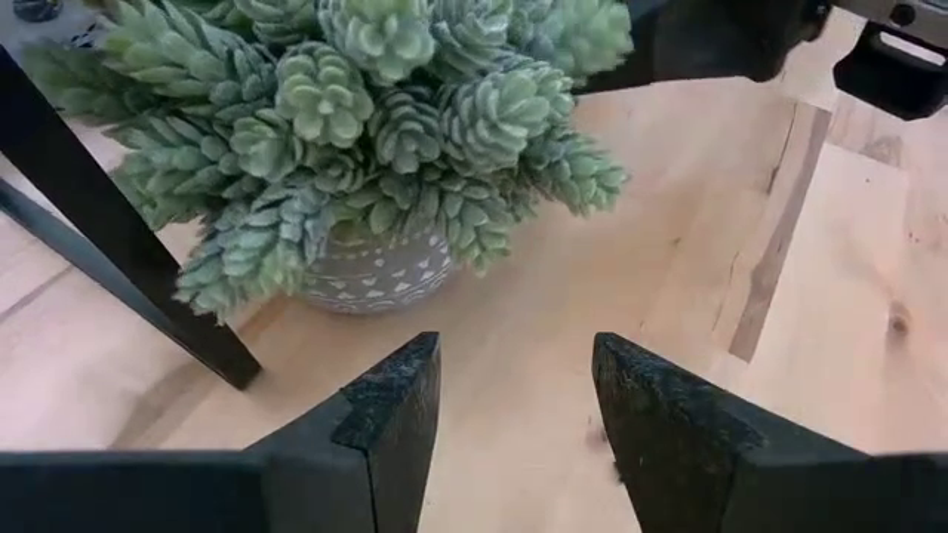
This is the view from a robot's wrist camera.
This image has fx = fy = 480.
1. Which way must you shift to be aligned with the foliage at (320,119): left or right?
That's left.
